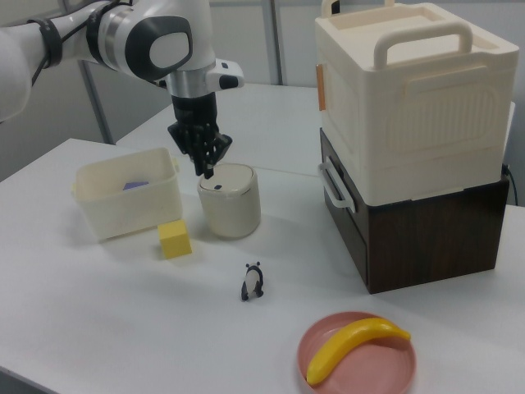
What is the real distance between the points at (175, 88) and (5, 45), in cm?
29.1
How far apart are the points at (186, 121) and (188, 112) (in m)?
0.02
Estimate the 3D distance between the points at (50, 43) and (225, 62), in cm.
27.4
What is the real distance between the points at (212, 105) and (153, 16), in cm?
19.1
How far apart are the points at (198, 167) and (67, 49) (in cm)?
31.6
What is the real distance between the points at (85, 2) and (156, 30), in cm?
14.9
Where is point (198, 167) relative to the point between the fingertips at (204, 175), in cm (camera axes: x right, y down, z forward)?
-1.0, -1.5, -1.1
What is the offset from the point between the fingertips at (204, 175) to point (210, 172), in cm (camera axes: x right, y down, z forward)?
1.4, -0.4, -2.4
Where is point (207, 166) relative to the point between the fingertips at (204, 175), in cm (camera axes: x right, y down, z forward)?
0.8, -1.5, -2.9
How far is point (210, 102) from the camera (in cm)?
83.8
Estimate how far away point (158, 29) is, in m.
0.69
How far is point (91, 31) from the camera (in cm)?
72.2
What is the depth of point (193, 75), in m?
0.79
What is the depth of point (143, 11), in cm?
69.4
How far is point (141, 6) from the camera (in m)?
0.70
